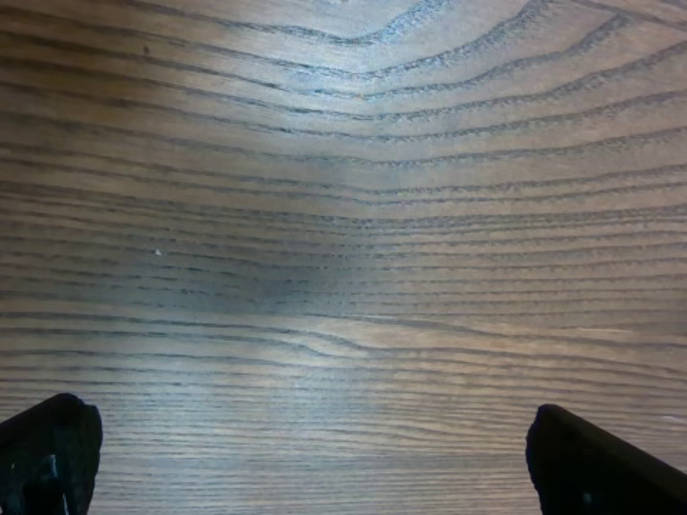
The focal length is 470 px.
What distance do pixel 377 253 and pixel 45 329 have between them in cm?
12.1

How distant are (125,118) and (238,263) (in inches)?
2.34

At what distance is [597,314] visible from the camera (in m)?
0.212

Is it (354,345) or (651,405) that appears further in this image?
(651,405)

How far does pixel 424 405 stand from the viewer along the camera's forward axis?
21.0 cm

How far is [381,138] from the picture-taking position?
0.157 metres

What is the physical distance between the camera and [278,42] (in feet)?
0.452

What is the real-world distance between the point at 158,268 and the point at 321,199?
2.40 inches

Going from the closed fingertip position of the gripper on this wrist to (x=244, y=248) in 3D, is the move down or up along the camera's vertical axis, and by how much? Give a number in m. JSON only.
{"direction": "up", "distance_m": 0.037}

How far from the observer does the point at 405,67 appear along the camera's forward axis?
0.150 metres

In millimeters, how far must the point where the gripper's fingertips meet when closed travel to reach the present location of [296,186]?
85

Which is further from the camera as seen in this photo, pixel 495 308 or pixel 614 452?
pixel 495 308

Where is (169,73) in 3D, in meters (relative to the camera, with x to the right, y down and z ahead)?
(-0.052, -0.054, 0.134)

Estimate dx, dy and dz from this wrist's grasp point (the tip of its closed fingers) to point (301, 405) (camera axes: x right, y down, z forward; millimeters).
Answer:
(-10, 28, 99)

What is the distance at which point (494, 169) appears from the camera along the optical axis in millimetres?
172

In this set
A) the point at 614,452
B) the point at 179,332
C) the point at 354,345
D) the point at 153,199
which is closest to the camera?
the point at 614,452

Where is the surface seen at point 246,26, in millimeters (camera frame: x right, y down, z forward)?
(-28, -68, 134)

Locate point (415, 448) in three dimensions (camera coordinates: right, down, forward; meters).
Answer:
(0.033, 0.089, 0.220)

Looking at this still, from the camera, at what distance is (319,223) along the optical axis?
0.538 feet

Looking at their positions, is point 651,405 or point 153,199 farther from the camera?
point 651,405

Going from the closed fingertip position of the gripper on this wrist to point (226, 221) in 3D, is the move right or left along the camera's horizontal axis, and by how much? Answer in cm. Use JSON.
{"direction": "left", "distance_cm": 3.1}

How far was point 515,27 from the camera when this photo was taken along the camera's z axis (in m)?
0.154

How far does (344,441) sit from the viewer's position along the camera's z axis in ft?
0.680

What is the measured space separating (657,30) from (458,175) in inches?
3.23

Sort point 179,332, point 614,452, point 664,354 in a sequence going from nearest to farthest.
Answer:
point 614,452 → point 179,332 → point 664,354

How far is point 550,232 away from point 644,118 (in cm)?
5.2

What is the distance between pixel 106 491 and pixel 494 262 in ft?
0.610
